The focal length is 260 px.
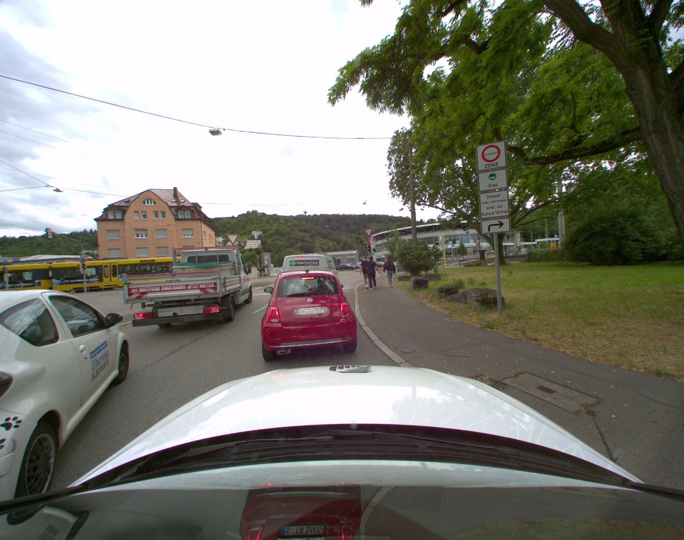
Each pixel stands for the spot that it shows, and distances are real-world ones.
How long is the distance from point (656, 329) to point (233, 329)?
835 centimetres

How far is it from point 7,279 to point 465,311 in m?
43.5

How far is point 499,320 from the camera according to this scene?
18.0ft

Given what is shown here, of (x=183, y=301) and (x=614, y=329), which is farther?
(x=183, y=301)

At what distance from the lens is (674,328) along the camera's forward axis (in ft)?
13.6

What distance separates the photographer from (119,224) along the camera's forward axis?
43597 mm

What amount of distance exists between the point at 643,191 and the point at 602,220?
4570 mm

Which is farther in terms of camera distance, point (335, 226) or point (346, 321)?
point (335, 226)

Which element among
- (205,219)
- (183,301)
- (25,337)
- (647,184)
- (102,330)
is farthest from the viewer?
(205,219)

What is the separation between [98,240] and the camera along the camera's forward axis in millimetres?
42761

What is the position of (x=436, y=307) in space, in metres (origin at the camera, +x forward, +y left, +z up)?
(7.63, -2.67, -1.16)

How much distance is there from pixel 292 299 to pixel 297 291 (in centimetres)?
20

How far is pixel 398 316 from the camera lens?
701cm

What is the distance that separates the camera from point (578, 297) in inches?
266

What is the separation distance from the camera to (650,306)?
5.48 metres

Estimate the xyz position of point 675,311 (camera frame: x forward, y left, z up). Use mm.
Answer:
(4978, -6404, -823)

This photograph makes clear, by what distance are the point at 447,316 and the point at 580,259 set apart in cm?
2394

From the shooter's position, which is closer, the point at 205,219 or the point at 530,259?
the point at 530,259

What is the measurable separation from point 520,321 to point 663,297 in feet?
12.8

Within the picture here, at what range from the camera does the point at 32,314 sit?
1992 mm

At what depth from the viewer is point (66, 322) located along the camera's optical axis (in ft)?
7.62

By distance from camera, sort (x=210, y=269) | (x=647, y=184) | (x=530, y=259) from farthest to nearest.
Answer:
(x=530, y=259)
(x=647, y=184)
(x=210, y=269)

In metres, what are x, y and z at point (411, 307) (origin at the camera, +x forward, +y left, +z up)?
(8.01, -2.02, -1.21)
